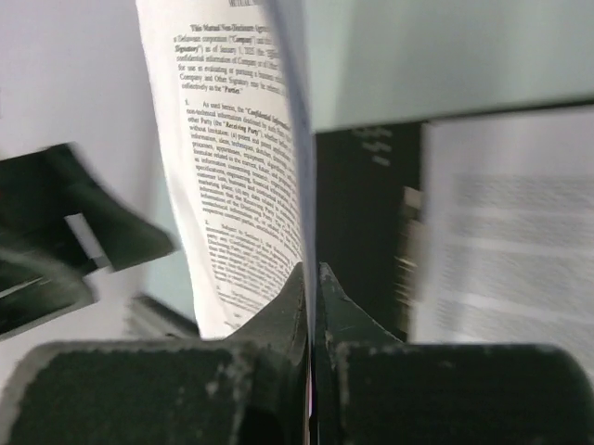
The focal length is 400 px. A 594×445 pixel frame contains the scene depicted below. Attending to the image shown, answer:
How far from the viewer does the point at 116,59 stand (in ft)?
2.49

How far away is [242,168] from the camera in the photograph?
0.639ft

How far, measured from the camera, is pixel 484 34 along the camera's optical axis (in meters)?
0.33

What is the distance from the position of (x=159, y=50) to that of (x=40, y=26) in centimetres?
65.6

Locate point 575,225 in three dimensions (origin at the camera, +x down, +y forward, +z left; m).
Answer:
(0.002, 0.275, -0.200)

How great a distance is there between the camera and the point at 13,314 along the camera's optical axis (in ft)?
0.78

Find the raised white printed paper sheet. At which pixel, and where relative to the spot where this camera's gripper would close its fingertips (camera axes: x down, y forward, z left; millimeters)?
(234,167), offset (-45, 47, 36)

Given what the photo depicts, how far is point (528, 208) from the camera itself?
29.9 cm

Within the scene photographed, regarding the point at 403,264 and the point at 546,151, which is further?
the point at 403,264

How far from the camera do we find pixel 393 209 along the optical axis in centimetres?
39.1

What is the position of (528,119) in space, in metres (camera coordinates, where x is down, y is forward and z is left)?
(-0.081, 0.303, -0.181)

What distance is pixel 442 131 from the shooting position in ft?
1.17

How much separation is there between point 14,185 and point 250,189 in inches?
7.23

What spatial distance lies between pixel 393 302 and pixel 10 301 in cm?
30.1

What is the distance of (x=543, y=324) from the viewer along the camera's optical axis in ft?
0.94

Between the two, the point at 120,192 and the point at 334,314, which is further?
the point at 120,192

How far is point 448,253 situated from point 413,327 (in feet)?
0.26

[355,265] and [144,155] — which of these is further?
[144,155]
